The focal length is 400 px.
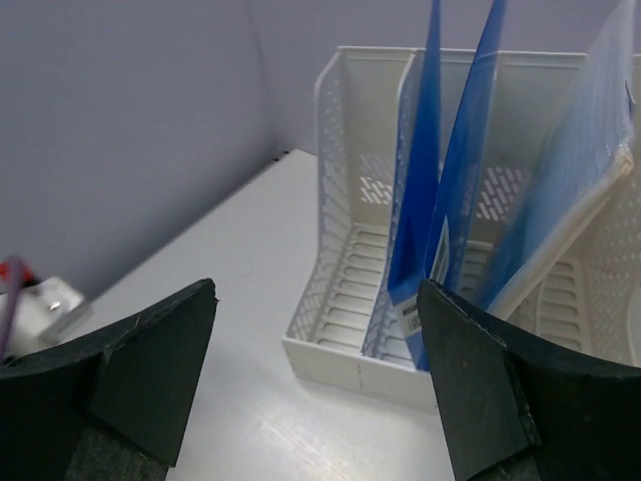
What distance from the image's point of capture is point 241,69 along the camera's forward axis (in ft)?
2.201

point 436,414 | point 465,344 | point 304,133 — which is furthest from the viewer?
point 304,133

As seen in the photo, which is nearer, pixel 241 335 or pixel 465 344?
pixel 465 344

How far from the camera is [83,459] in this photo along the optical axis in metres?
0.072

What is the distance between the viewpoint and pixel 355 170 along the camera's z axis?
0.504 meters

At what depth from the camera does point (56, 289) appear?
11.97 inches

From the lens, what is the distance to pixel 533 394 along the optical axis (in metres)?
0.063

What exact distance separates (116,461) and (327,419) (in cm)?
37.6

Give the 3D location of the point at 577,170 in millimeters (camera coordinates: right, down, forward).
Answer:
(145, -39, 227)

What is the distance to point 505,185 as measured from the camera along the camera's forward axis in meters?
0.454

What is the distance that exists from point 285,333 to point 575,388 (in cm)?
36.4

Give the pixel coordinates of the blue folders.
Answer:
[433,149]

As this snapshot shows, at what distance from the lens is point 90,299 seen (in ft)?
2.018

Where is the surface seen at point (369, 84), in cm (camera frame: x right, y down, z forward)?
(4.2, -16.1, 41.1)

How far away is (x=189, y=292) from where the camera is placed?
0.126 m

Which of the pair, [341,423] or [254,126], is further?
[254,126]

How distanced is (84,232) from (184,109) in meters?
0.239

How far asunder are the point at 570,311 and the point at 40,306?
54.0 cm
